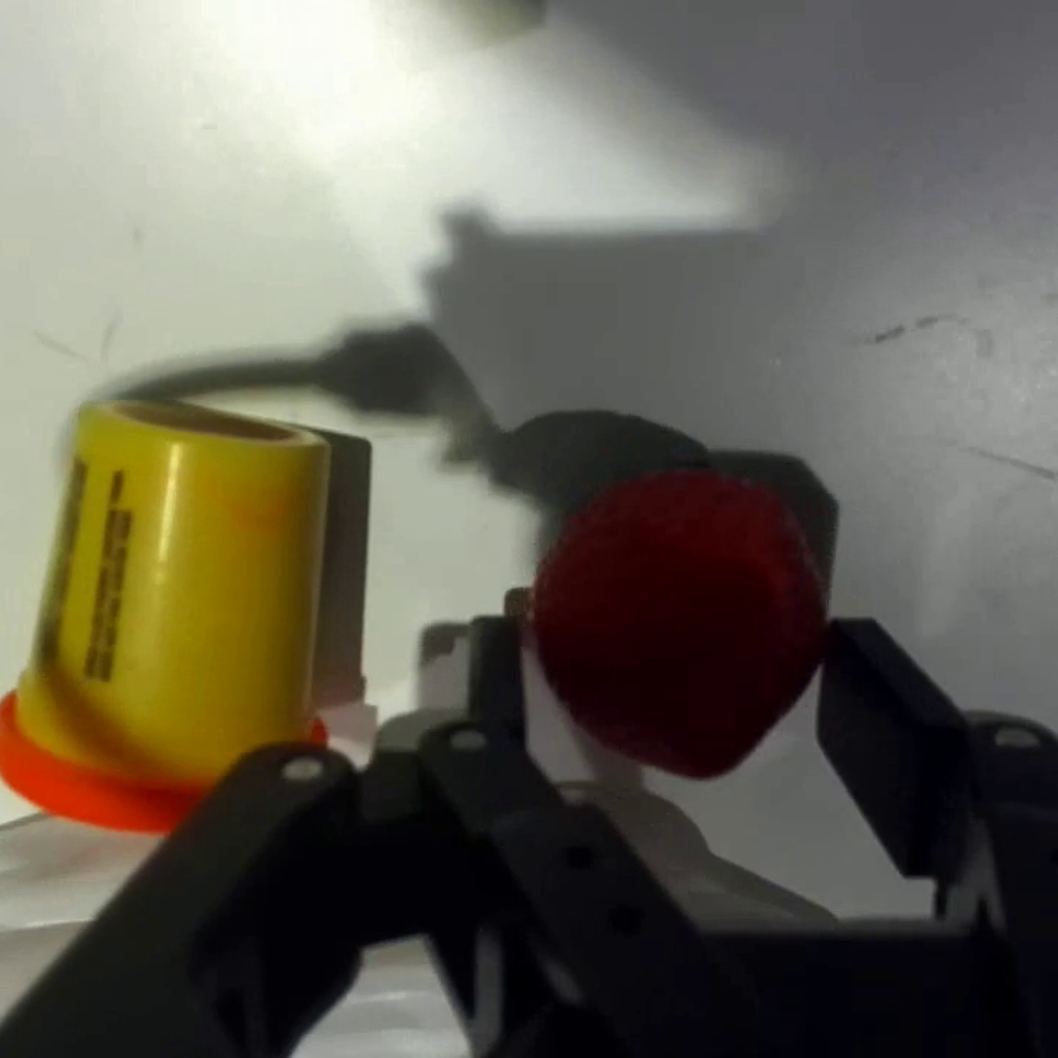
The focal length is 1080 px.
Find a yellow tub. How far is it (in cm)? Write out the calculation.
Pixel: (182, 587)
Endpoints: (45, 584), (316, 657)
Size in pixels = sqrt((316 - 45)^2 + (657 - 584)^2) = 281 px
Physical size ≈ 4.1 cm
Depth = focal length * physical size / size in pixels = 1080 * 4.1 / 281 = 15.8 cm
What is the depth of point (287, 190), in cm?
17.2
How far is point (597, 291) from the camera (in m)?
0.175
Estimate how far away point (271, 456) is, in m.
0.154
